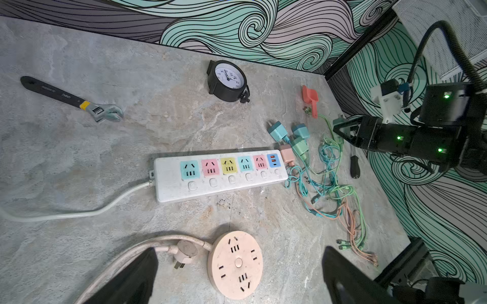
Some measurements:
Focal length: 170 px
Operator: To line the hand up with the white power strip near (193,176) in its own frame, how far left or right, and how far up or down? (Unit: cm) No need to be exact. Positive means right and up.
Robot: [-9, -9]
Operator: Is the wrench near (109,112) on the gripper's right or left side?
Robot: left
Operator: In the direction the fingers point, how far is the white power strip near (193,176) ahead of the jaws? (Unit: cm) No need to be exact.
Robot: 22
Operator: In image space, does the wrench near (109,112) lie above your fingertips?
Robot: yes
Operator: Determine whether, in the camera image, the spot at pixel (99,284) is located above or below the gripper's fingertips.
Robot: below
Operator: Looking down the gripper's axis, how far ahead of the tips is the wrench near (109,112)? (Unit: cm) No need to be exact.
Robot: 27
